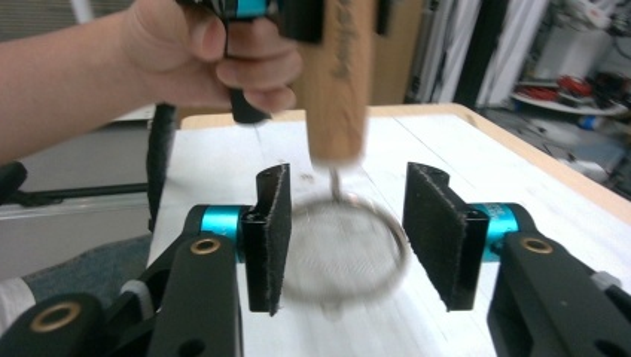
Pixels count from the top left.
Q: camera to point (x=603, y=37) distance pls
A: 2.47 meters
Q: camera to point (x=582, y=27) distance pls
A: 2.39 meters
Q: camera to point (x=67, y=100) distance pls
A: 0.23 meters
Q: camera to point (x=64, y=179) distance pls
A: 1.54 meters
